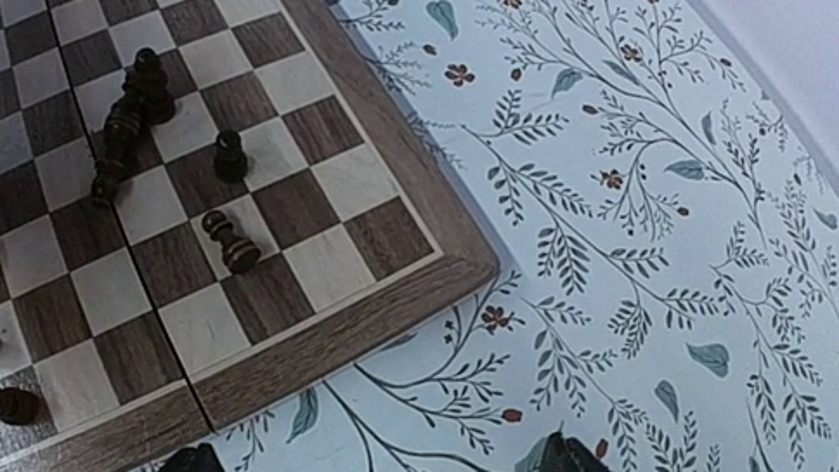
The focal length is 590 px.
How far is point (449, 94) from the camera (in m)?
0.330
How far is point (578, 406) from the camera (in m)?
0.256
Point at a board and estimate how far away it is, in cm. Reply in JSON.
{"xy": [149, 347], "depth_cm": 21.8}
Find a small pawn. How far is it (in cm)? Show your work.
Position in the image: (238, 252)
Edge pixels: (203, 218), (251, 266)
Size in pixels = √((251 - 203)² + (266 - 218)²) = 68 px
Actual size ≈ 2.8 cm
Depth = focal length × actual size / size in pixels = 590 × 2.8 / 68 = 24.3 cm
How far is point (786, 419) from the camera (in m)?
0.263
